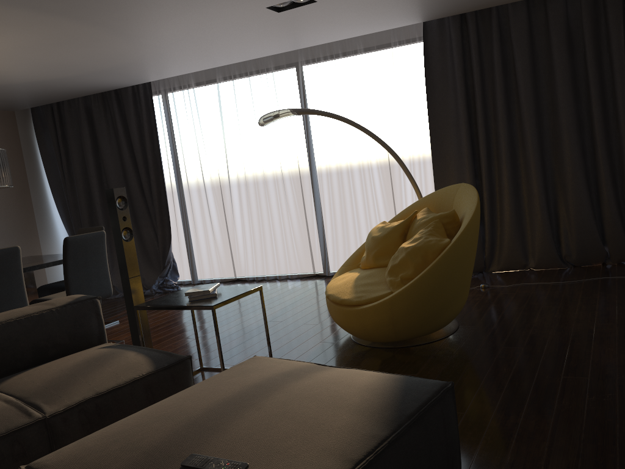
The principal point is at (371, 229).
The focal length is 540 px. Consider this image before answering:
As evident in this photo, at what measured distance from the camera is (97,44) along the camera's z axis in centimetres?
451

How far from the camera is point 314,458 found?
150cm

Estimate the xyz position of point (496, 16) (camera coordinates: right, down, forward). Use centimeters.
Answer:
(116, -197, 496)

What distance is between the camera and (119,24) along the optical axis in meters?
4.06

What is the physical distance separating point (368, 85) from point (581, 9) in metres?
2.21

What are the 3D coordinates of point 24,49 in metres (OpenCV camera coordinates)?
(-2.84, -1.47, 4.39)

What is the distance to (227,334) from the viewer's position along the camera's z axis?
438 cm

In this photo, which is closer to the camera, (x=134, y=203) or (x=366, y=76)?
(x=366, y=76)

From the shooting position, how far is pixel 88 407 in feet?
7.34

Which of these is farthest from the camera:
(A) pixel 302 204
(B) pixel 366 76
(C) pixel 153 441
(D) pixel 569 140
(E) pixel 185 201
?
(E) pixel 185 201

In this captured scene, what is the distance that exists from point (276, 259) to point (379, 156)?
1807 millimetres

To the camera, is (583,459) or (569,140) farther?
(569,140)

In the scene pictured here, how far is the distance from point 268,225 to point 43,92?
2.91 meters

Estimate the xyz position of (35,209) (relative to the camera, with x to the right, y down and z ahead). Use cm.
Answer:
(-446, -27, 712)

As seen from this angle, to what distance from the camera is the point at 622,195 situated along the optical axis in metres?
4.95

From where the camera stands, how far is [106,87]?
622 centimetres

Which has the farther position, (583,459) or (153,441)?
(583,459)

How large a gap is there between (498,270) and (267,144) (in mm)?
3045

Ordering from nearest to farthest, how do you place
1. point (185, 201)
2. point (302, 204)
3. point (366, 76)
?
point (366, 76)
point (302, 204)
point (185, 201)

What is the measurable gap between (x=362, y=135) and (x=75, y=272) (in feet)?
10.3

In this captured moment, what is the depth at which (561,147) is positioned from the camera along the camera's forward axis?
16.4 feet

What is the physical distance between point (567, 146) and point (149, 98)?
490cm

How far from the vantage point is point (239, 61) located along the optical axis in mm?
5763
